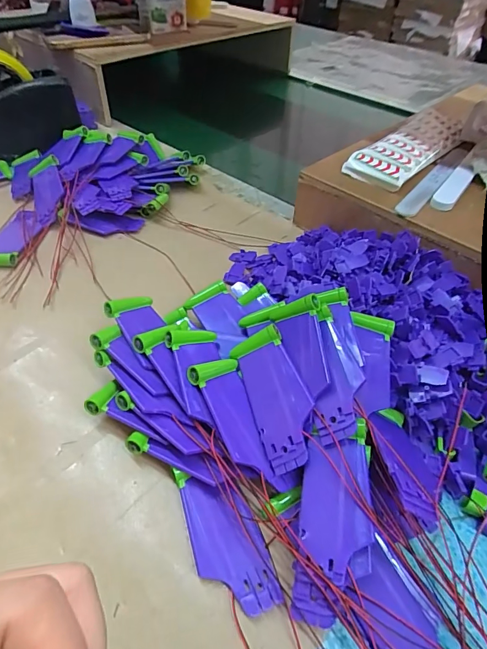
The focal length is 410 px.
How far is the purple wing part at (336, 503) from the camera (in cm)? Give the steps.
Endpoints: (342, 442), (342, 585)
Physical size ~ 7.7 cm
Apparent size = 585 - 442 = 143 px
Depth = focal length * physical size / apparent size = 410 * 7.7 / 143 = 22.1 cm
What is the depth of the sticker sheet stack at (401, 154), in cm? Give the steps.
Endpoints: (359, 180), (458, 120)
Physical size ~ 12.4 cm
Apparent size = sqrt((458 - 359)**2 + (180 - 120)**2) = 116 px
Depth = focal length * physical size / apparent size = 410 * 12.4 / 116 = 43.8 cm
